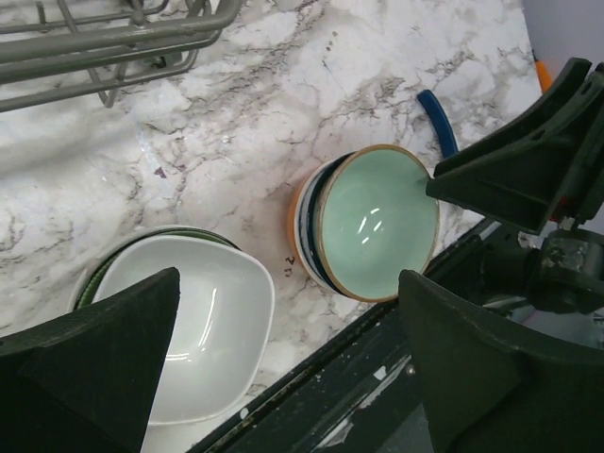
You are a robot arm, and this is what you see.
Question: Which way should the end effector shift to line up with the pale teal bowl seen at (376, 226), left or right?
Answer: right

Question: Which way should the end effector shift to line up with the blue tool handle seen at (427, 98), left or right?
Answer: right

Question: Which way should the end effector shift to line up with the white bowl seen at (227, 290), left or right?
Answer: left

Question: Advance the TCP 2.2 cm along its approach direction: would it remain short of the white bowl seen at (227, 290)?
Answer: yes

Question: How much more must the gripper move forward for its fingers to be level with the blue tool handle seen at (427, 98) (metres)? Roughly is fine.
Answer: 0.31 m

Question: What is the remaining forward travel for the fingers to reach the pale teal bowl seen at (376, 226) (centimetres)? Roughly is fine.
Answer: 13 cm

